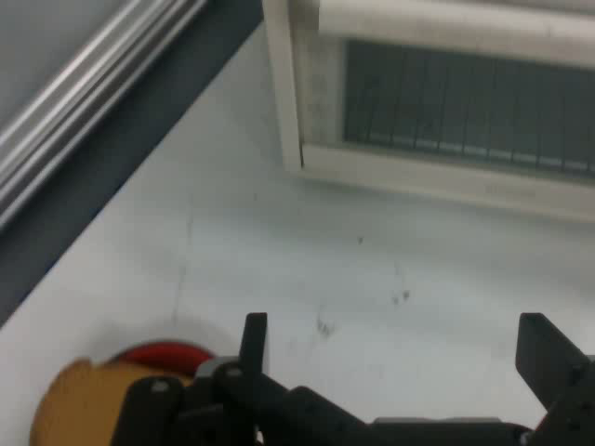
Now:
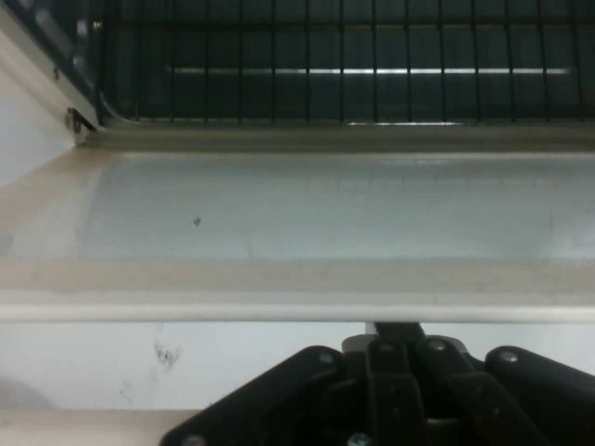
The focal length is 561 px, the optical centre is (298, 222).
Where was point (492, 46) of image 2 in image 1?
out of view
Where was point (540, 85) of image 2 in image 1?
out of view
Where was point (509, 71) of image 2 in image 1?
out of view
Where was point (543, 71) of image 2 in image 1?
out of view
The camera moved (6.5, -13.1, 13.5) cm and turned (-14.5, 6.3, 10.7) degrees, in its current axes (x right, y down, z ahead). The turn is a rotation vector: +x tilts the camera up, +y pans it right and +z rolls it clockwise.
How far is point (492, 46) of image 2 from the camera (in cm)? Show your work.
Match in image 1: out of view, so can't triangulate
Depth by eye ≈ 42.0 cm
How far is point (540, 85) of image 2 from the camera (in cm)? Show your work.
Match in image 1: out of view, so can't triangulate
Depth by eye ≈ 41.6 cm
